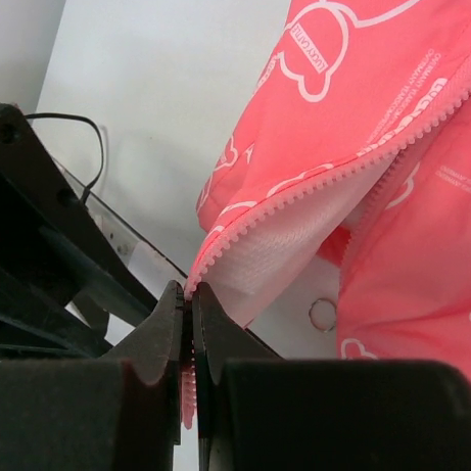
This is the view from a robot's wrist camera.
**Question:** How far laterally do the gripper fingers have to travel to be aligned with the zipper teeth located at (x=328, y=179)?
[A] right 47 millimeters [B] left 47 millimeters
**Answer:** A

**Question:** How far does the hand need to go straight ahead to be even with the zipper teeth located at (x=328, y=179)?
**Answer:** 20 millimeters

